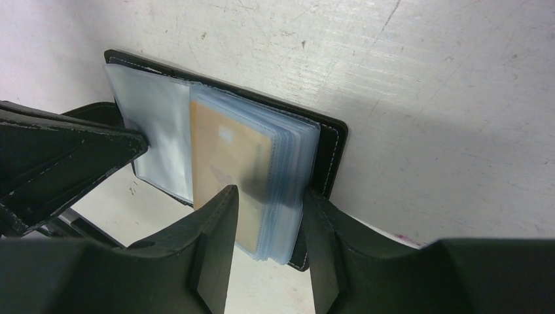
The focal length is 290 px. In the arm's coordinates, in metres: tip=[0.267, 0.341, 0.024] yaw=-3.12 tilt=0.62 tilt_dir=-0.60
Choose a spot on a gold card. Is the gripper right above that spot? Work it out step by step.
Gold card: at (232, 147)
Going straight down, the gripper lands at: (269, 191)
Offset right in the picture ≈ -0.021 m
Offset up in the picture ≈ 0.021 m
Picture right, in the arm's axes = (cos(yaw), sin(yaw)) = (cos(-3.12), sin(-3.12)) = (-1.000, -0.022)
Picture up, in the arm's axes = (-sin(yaw), cos(yaw)) = (0.022, -1.000)
Move = offset right × picture right + offset up × picture up = -0.021 × (-1.000, -0.022) + 0.021 × (0.022, -1.000) = (0.021, -0.021) m
Goal = tip + move = (0.267, 0.341) + (0.021, -0.021) = (0.288, 0.320) m
Length of the move = √(0.021² + (-0.021)²) = 0.030 m
Lined up (within 0.02 m)? 0.030 ≥ 0.02, so no
